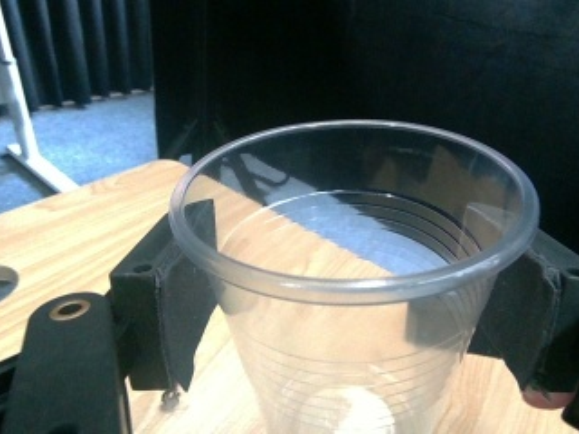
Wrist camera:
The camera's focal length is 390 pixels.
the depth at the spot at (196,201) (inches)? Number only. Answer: 3.5
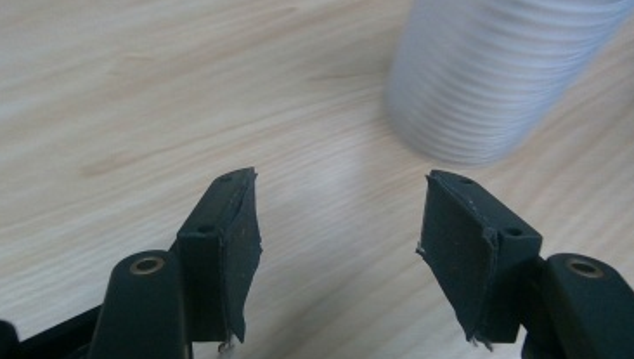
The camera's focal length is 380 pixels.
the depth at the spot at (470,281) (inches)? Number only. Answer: 3.3
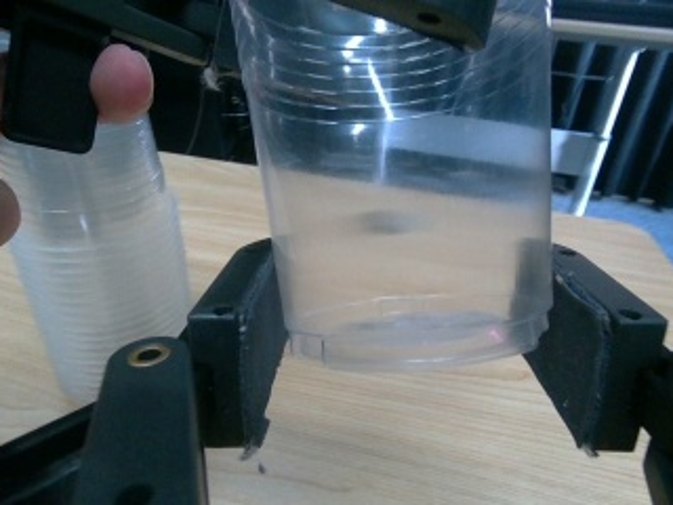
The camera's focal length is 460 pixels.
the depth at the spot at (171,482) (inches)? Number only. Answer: 2.0
